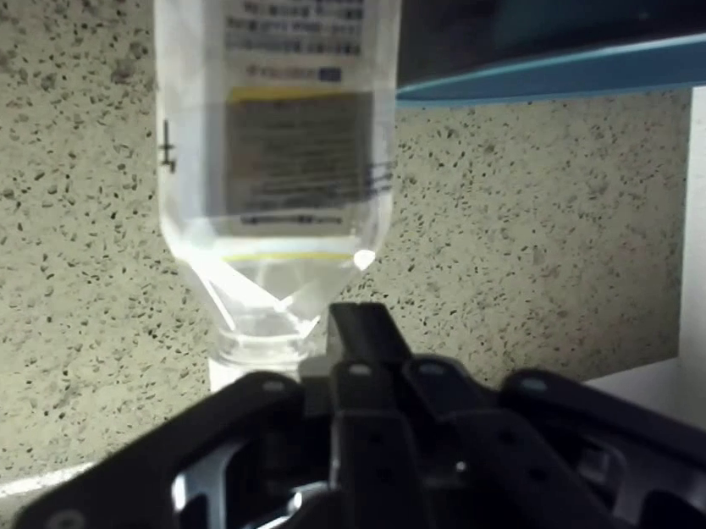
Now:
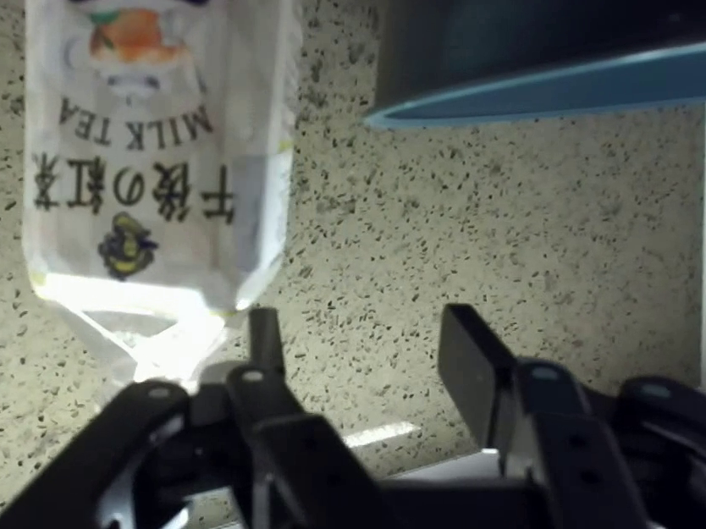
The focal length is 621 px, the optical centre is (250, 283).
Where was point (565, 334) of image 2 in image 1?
[550, 305]
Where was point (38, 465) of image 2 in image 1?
[62, 416]
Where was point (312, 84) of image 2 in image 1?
hidden
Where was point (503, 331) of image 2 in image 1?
[490, 302]
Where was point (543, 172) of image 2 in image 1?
[534, 152]
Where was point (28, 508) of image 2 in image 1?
on the gripper
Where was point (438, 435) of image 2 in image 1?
hidden
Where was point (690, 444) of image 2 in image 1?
on the gripper
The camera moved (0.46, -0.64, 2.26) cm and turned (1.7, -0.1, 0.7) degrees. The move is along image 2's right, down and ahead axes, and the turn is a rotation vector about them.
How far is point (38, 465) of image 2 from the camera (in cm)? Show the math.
Match in image 1: (62, 416)
Lens distortion: small
With the camera's turn undone = (62, 416) rotated by (-1.7, 0.1, -0.7) degrees = (64, 438)
Shift in y = 438 - 465 = -27 px
Pixels from centre = 438 - 283 = 155 px
Depth = (focal length · move down - pixels from centre · move ahead) / shift = (621 · (-0.64) - 155 · 2.26) / (-27) = (-397.44 - 350.3) / (-27) = -747.74 / (-27) = 27.7 cm
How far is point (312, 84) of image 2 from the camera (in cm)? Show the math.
Match in image 1: hidden, so can't triangulate
Estimated depth ≈ 29.0 cm
